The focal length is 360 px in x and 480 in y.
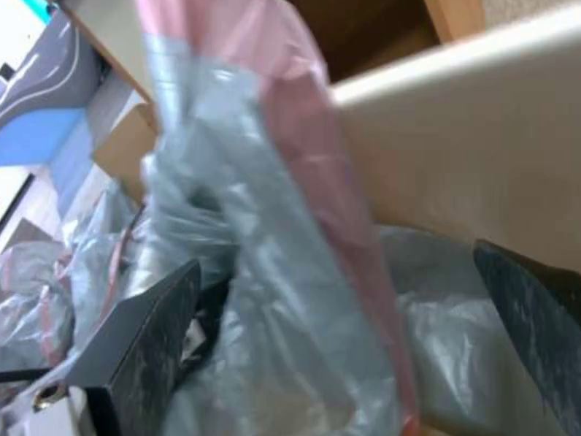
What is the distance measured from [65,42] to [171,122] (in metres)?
6.08

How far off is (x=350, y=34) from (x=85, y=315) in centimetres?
81.4

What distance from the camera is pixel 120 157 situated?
1179 mm

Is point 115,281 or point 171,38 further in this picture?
point 115,281

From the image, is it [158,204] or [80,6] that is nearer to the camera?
[158,204]

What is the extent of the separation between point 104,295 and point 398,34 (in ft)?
2.77

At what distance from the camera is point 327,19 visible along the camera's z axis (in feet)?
2.35

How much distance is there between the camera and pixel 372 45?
635 millimetres

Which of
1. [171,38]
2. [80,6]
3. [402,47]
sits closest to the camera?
[171,38]

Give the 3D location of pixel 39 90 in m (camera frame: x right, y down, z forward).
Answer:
(-3.280, -1.248, 4.867)

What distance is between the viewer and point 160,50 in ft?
0.42

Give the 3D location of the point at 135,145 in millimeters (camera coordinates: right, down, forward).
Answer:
(-475, -167, 1129)

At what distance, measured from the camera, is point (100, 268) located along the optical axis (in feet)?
3.15

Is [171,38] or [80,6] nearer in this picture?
[171,38]

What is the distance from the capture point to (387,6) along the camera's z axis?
0.66m

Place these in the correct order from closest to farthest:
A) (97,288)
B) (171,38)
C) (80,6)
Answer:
1. (171,38)
2. (80,6)
3. (97,288)

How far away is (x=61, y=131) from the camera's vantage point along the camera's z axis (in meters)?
5.06

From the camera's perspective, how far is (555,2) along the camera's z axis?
48.6 centimetres

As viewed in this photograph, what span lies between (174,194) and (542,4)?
0.59m

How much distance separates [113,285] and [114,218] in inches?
12.35

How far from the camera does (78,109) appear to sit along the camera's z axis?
517.3 cm

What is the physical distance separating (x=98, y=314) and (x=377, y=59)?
2.688 ft

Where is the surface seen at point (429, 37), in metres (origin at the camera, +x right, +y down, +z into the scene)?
(0.213, -0.207, 0.535)
